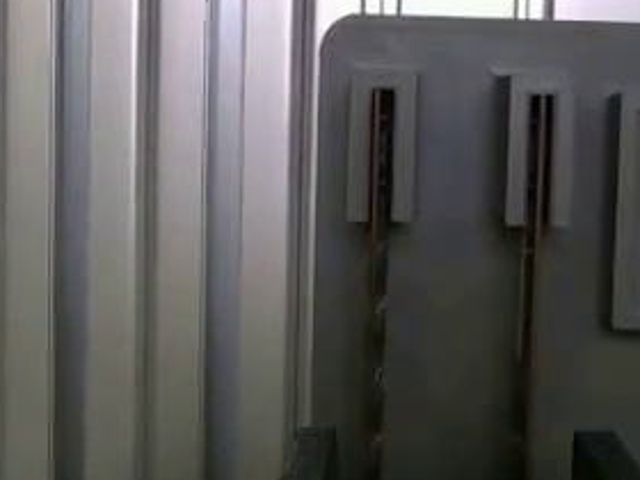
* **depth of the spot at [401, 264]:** 228 mm.
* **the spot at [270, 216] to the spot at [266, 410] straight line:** 51 mm.
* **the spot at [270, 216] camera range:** 234 mm.
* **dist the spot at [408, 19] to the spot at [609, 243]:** 75 mm.
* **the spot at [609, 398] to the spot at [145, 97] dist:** 141 mm.
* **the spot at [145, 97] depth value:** 233 mm.
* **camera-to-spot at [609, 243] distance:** 220 mm.
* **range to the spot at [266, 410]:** 240 mm.
